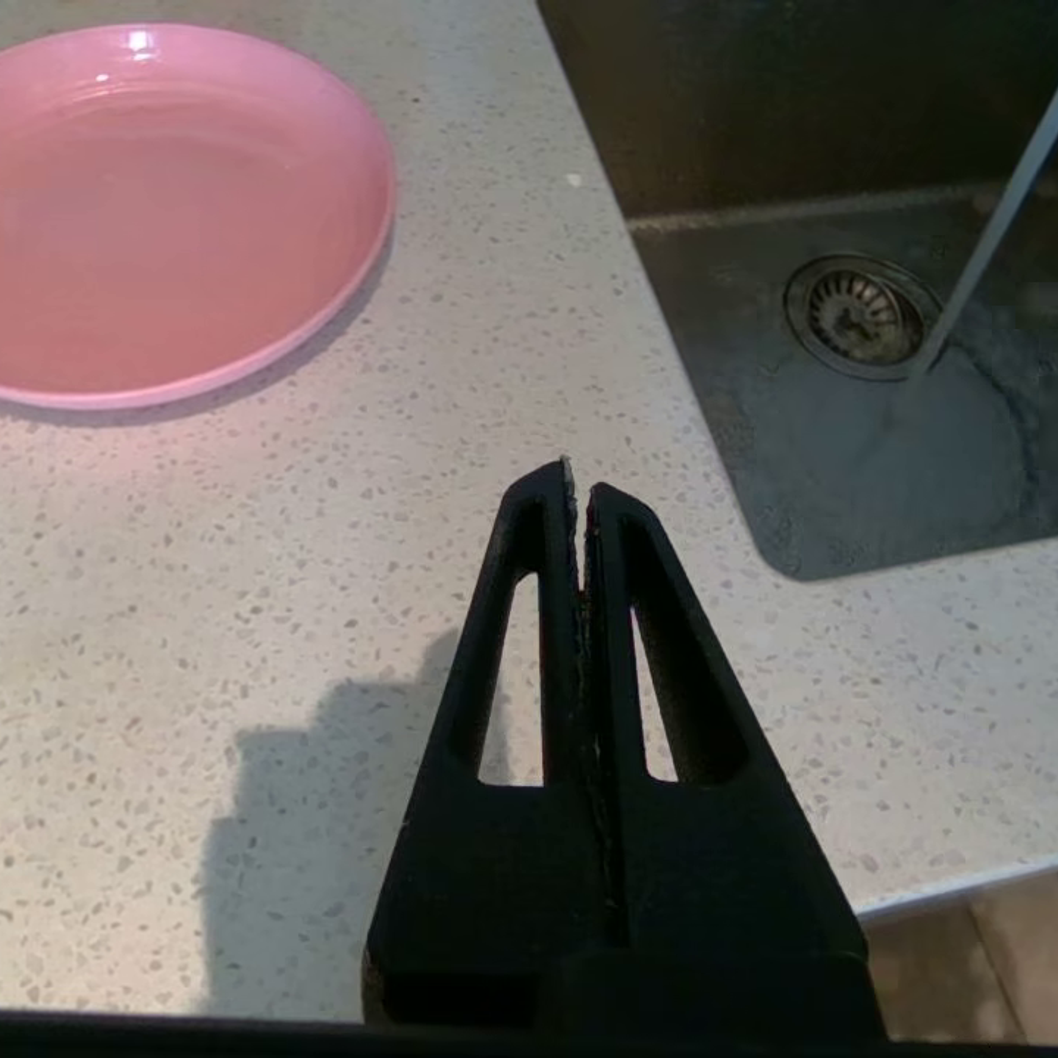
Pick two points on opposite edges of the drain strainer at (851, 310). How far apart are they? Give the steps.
True size ≈ 9.9 cm
Endpoints: (792, 280), (919, 345)
Size in pixels = √((919 − 792)² + (345 − 280)²) = 143 px
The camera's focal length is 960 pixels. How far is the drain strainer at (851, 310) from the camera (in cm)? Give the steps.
Distance from the camera = focal length × true size / size in pixels = 960 × 9.9 / 143 = 66.5 cm
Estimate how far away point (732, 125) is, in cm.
64.9
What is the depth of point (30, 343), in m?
0.33
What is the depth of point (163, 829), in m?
0.26
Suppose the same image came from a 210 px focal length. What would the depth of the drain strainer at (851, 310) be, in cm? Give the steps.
Distance from the camera = focal length × true size / size in pixels = 210 × 9.9 / 143 = 14.5 cm
